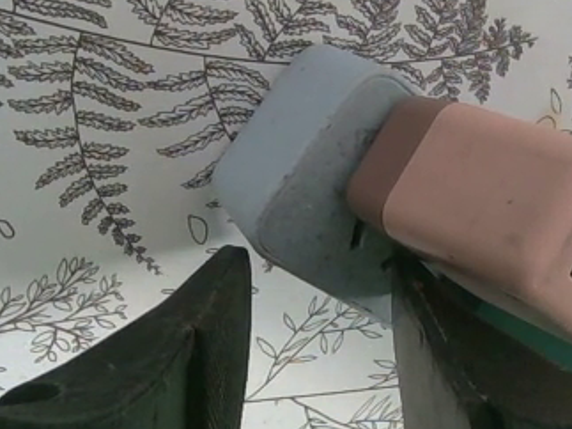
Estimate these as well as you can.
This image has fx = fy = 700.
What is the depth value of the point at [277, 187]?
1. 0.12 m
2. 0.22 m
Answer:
1
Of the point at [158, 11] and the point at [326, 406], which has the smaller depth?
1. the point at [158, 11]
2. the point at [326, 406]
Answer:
1
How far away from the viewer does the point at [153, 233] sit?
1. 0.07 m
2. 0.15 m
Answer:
2
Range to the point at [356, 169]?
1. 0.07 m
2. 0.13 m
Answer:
2
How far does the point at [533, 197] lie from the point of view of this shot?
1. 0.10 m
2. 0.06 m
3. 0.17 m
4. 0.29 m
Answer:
1
